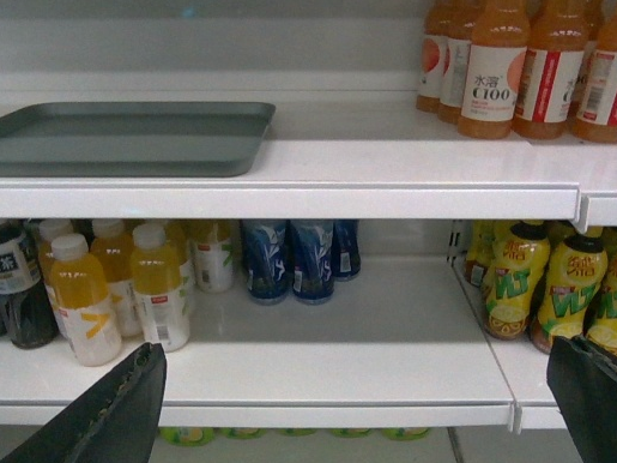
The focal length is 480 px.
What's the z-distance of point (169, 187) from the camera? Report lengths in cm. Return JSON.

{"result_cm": 46}

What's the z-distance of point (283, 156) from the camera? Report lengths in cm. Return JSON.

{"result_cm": 54}

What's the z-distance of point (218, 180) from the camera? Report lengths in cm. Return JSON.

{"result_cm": 47}

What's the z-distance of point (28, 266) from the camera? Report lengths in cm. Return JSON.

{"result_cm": 65}

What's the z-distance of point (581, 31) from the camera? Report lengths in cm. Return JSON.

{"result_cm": 54}

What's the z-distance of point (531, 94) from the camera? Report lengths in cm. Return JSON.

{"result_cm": 57}

